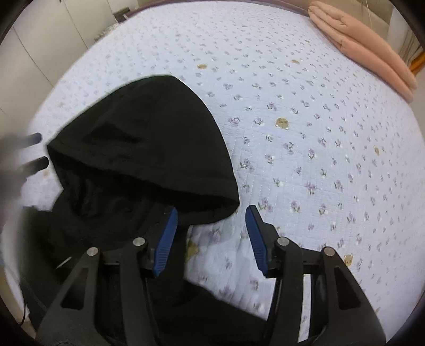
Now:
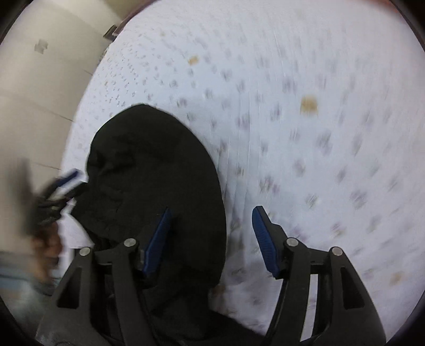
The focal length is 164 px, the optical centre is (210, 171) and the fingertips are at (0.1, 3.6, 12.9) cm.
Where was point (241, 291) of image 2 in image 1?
[215, 252]
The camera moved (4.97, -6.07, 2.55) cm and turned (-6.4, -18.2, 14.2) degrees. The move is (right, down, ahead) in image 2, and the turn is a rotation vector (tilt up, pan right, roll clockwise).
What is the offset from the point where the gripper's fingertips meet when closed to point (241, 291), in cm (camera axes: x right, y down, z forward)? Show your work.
Same point in image 1: (215, 252)
Lens distortion: too large to triangulate
Depth by eye ≈ 14.7 cm
Right of the camera ≈ 3.5 cm
Down from the camera ≈ 13.5 cm
From the fingertips = (right, down, depth) - fingertips = (3.5, 13.5, 14.7) - (0.1, 3.6, 12.9) = (3.4, 9.9, 1.8) cm
Between the fingers? no
